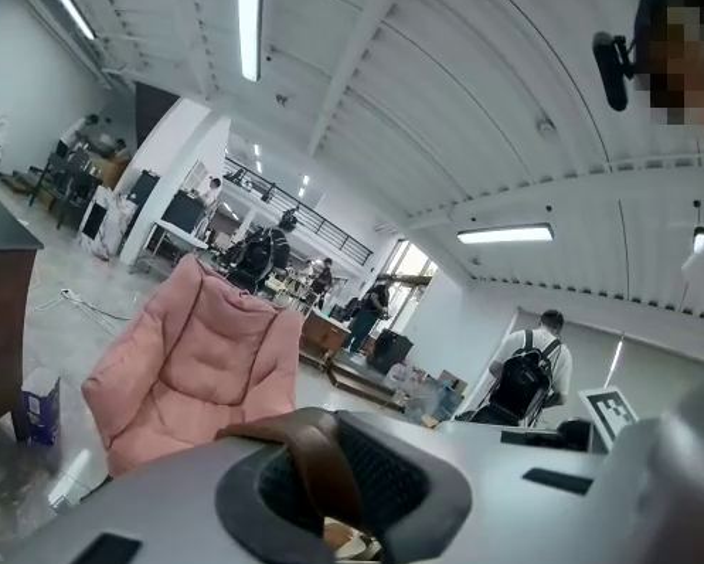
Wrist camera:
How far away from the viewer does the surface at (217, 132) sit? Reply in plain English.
The surface at (217, 132) sits 8.7 ft from the camera.
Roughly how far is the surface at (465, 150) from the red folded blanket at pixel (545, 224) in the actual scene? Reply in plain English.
I'd need a view that shows the red folded blanket, and this one doesn't.
